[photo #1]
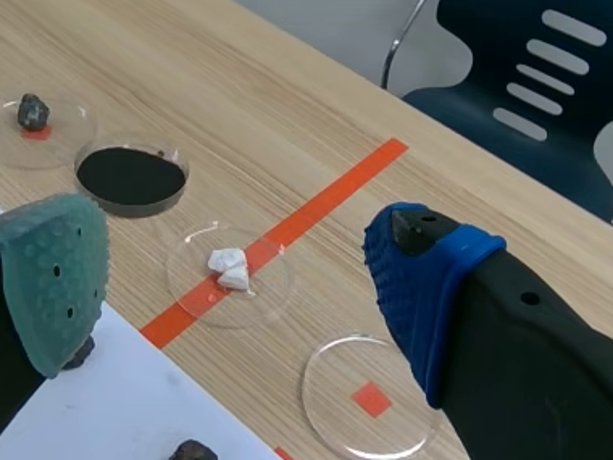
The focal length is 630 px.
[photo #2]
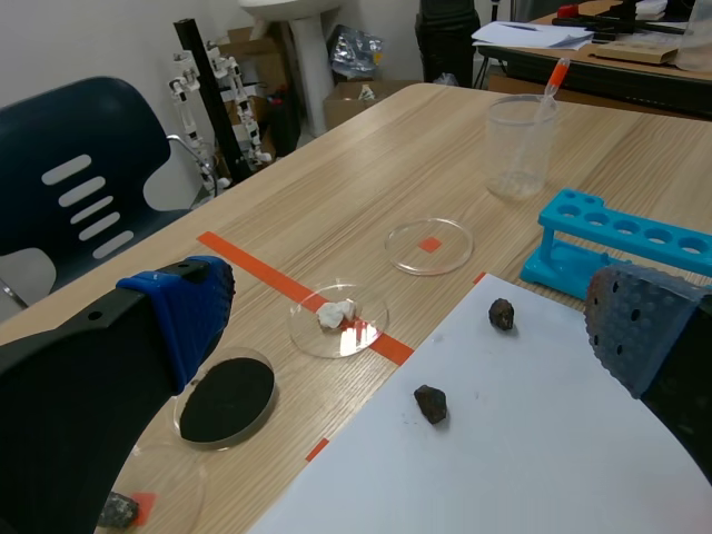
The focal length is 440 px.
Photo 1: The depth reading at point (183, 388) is 39 centimeters.
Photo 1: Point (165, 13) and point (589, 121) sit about 82 centimeters from each other.
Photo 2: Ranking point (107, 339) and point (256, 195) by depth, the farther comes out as point (256, 195).
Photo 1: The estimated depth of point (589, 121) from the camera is 115 centimeters.
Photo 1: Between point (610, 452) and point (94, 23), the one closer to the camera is point (610, 452).
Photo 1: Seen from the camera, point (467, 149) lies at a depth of 63 centimeters.
